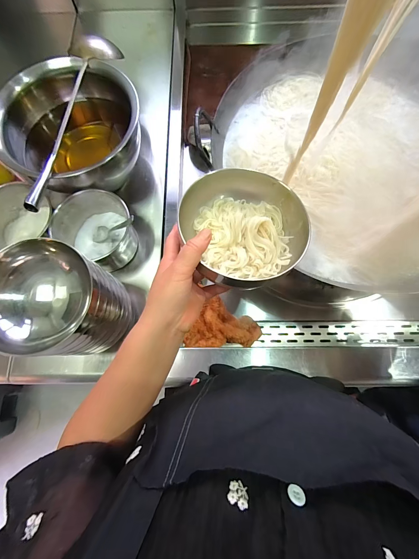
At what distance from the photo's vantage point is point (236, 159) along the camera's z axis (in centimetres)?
50.1

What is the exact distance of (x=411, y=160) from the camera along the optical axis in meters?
0.486

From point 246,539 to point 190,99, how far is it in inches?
35.91

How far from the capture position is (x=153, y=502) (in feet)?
0.613

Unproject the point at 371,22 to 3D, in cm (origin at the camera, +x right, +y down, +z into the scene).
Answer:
(12.6, -20.1, 20.7)

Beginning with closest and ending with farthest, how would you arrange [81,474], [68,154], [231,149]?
[81,474] < [231,149] < [68,154]

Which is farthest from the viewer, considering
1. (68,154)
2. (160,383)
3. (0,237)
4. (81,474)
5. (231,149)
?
(68,154)

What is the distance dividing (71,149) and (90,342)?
45.5 cm

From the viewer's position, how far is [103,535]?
168 millimetres

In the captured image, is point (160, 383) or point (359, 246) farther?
point (359, 246)

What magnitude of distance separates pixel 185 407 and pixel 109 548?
12.1cm

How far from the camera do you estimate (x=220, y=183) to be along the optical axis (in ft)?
1.088

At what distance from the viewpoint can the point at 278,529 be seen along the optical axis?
0.160 meters

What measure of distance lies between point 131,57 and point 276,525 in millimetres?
1057

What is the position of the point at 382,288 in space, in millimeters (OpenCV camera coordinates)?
(284, 15, 434)

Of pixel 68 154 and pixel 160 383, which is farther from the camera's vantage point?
pixel 68 154

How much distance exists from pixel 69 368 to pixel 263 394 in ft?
1.410

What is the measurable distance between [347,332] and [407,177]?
332 millimetres

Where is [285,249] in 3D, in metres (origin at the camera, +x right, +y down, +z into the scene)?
(0.099, -0.039, 0.343)

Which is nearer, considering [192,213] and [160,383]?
[160,383]

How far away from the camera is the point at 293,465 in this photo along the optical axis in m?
0.191

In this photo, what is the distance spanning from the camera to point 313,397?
28.5cm

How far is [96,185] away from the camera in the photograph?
55.4cm
